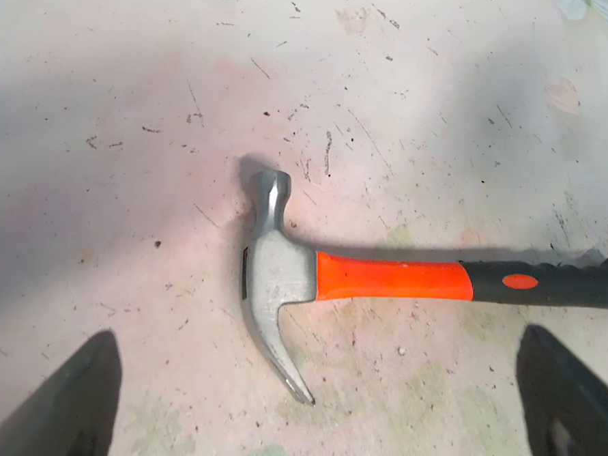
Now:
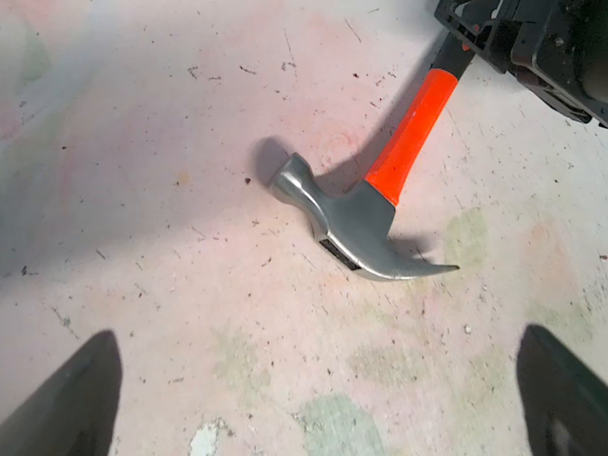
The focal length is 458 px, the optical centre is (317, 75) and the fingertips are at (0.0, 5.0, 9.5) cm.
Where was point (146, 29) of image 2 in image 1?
[38, 107]
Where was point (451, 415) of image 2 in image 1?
[390, 442]
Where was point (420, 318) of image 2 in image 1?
[351, 349]
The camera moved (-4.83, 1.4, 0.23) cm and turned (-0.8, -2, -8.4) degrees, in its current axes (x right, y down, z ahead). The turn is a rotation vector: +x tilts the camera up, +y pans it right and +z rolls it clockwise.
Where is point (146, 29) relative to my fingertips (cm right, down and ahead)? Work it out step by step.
Same point in image 1: (38, 107)
Lens distortion: small
With the camera's turn undone = (38, 107) rotated by (0.8, 2, 8.4) degrees = (58, 61)
Shift in x = 58 - 146 = -88 px
Pixels from centre = 58 - 317 = -259 px
Depth = (focal length * move right - pixels from centre * move ahead) / shift = (458 * (-4.83) - (-259) * 0.23) / (-88) = (-2212.14 - (-59.57)) / (-88) = -2152.57 / (-88) = 24.5 cm
Right of the camera ≈ -9.1 cm
Down from the camera ≈ -2.3 cm
Offset = (right, down, depth) - fingertips = (-9.1, -2.3, 24.5) - (0.0, 5.0, 9.5) = (-9.1, -7.3, 15.0) cm
Between the fingers? no
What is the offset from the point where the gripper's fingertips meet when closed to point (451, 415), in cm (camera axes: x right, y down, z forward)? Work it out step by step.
Same point in image 1: (390, 442)
Lens distortion: small
With the camera's turn undone = (390, 442) rotated by (0.8, 2, 8.4) degrees = (352, 441)
Shift in x = 352 - 451 = -99 px
Pixels from centre = 352 - 317 = 35 px
Depth = (focal length * move right - pixels from centre * move ahead) / shift = (458 * (-4.83) - 35 * 0.23) / (-99) = (-2212.14 - 8.05) / (-99) = -2220.19 / (-99) = 22.4 cm
Right of the camera ≈ 6.6 cm
Down from the camera ≈ 15.5 cm
Offset = (right, down, depth) - fingertips = (6.6, 15.5, 22.4) - (0.0, 5.0, 9.5) = (6.6, 10.5, 12.9) cm
Between the fingers? no
